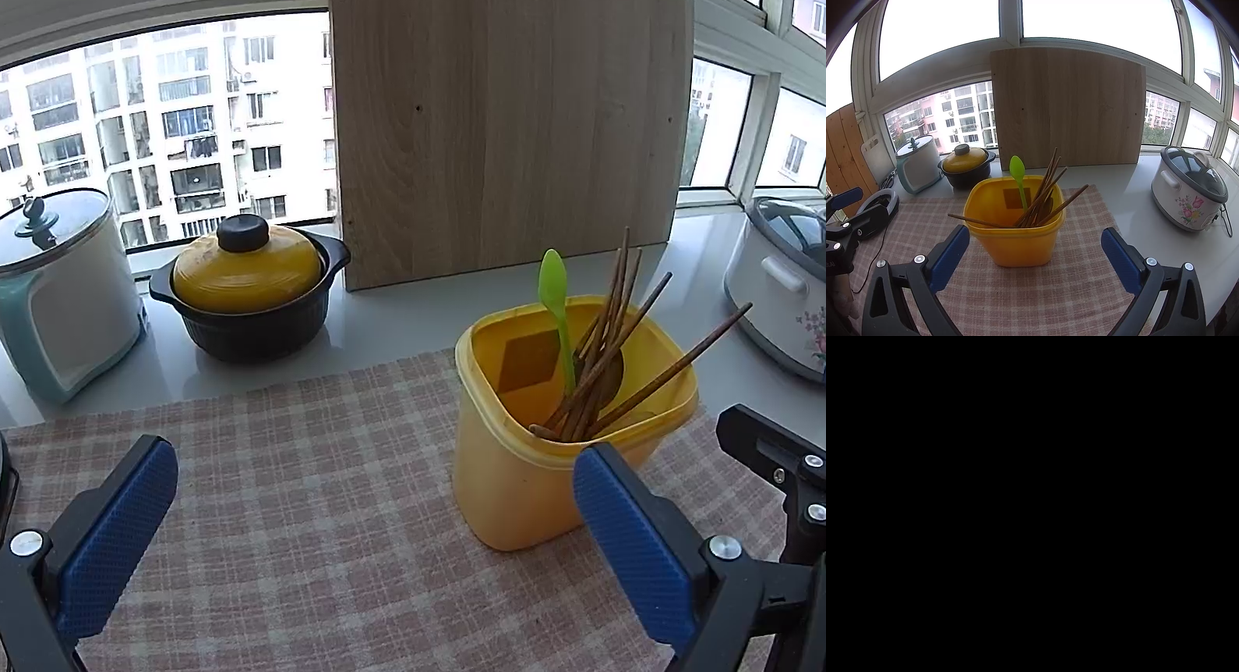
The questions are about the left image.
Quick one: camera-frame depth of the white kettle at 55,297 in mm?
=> 328 millimeters
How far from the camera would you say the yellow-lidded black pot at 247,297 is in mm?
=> 398 millimeters
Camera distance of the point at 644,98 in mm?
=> 564 millimeters
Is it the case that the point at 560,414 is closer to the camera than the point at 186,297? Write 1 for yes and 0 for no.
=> 1
